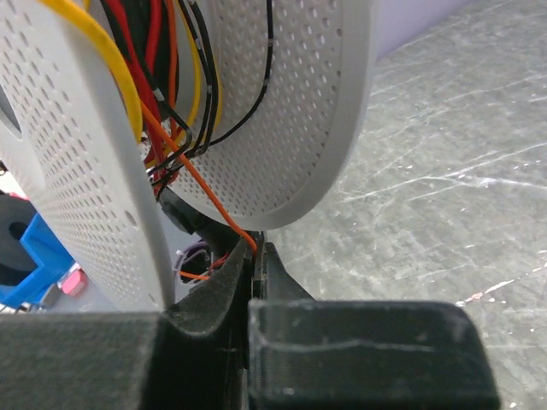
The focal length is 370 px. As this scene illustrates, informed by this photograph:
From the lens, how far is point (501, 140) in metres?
0.417

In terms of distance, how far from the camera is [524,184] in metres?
0.365

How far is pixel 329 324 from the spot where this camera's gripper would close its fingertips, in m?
0.117

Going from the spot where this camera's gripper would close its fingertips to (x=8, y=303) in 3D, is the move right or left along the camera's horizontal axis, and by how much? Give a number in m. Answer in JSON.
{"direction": "left", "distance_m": 0.549}

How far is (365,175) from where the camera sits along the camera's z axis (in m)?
0.500

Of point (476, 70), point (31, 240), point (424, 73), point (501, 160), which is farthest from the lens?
point (31, 240)

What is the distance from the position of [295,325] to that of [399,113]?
570 millimetres

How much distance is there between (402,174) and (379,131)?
0.112m

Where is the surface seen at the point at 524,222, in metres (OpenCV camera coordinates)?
(0.232, 0.016, 0.341)

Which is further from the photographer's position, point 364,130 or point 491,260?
point 364,130

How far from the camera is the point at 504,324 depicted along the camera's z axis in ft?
0.967

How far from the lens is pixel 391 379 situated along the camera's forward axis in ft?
0.097

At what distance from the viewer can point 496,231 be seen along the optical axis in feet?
1.147

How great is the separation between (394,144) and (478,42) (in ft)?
0.756

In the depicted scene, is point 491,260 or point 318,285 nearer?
point 491,260

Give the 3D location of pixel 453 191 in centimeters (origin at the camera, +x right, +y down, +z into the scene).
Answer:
(19.8, -1.5, 40.6)

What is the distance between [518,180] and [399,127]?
190 millimetres

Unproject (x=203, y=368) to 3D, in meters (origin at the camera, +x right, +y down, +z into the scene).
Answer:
(-0.009, 0.022, 0.050)

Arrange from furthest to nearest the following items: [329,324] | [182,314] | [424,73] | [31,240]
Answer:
[31,240] → [424,73] → [182,314] → [329,324]

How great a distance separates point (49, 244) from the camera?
766mm

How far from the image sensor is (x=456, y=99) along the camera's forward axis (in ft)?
1.655

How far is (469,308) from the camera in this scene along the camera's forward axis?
0.317m

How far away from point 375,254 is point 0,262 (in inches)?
29.13

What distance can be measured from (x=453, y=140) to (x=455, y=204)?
0.105m

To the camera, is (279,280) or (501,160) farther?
(501,160)

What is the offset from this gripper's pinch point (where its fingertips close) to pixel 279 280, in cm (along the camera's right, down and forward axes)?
(0.7, 0.2, -5.3)

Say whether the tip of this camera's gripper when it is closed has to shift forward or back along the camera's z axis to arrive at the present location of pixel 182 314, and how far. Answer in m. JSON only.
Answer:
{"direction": "back", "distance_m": 0.074}
